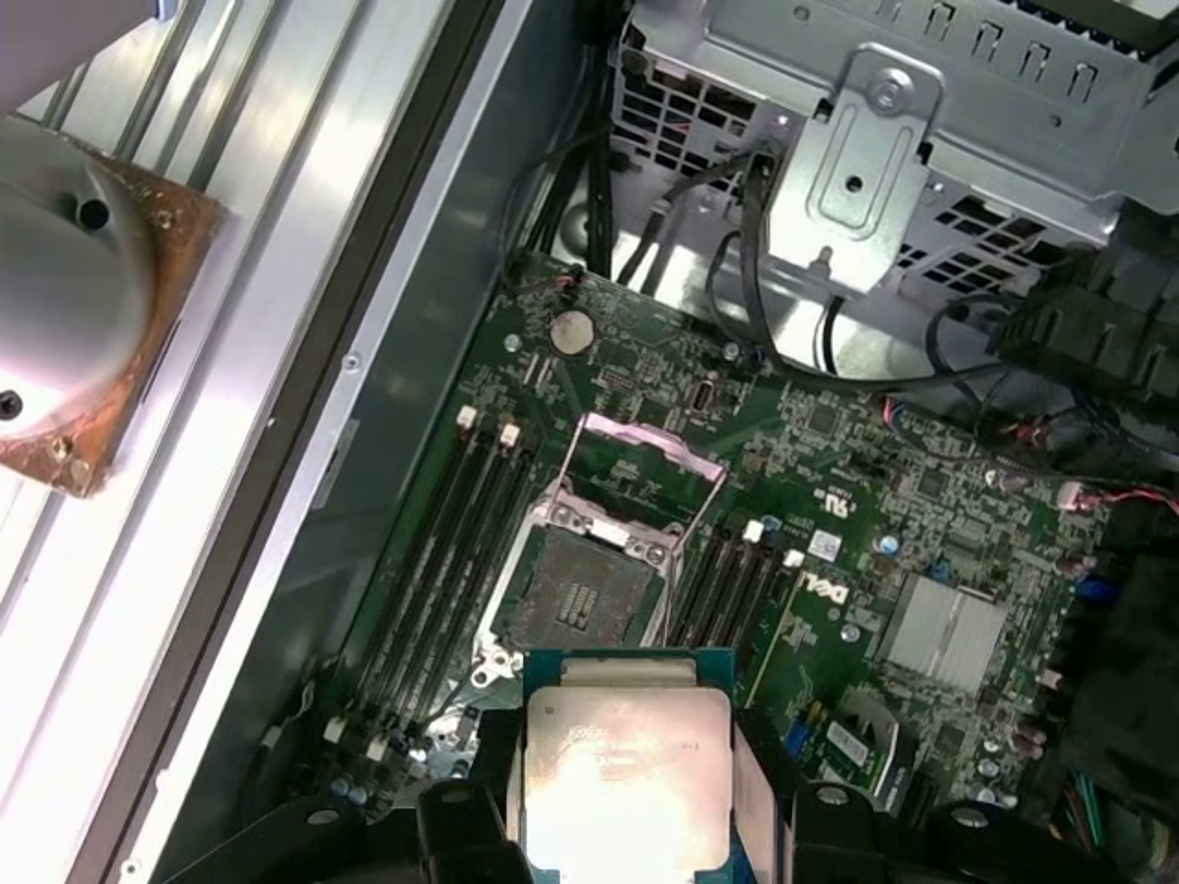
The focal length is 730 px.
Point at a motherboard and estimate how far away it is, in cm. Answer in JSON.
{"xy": [623, 487], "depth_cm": 33.5}
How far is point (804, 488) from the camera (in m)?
0.337
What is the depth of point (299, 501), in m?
0.184
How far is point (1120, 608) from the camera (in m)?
0.310
